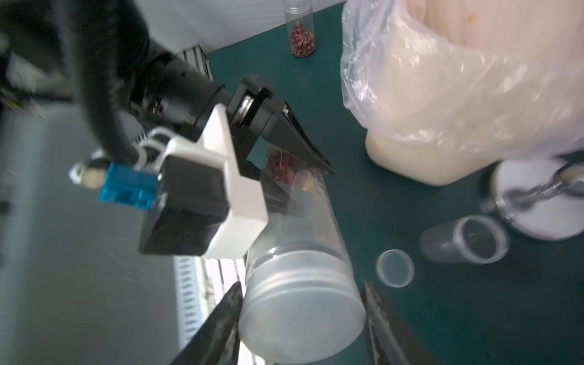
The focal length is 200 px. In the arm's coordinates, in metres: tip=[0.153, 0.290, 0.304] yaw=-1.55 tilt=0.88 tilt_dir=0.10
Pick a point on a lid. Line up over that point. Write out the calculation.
Lid: pixel (300, 316)
Going straight down, the gripper lands at: (300, 294)
Error right in the image: about 0.001 m
Error up in the image: about -0.007 m
Image right, in the arm's axes = (cos(yaw), sin(yaw)) = (cos(-1.55), sin(-1.55)) = (0.021, -1.000)
Image up, in the arm's axes = (-sin(yaw), cos(yaw)) = (1.000, 0.021)
Move = error right * image right + error up * image up = 0.001 * (0.021, -1.000) + (-0.007) * (1.000, 0.021) = (-0.007, -0.001) m
Goal = tip + move = (0.153, 0.290) + (-0.007, -0.001) = (0.146, 0.289) m
Length of the move = sqrt((-0.007)^2 + (-0.001)^2) = 0.007 m
Lined up already (within 0.02 m)? 0.007 < 0.02, so yes
